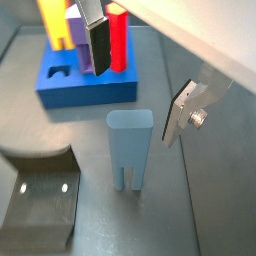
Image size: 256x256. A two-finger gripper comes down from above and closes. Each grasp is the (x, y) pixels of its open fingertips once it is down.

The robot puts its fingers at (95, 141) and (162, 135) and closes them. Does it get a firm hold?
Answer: Yes

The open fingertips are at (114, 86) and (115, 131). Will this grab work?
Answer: No

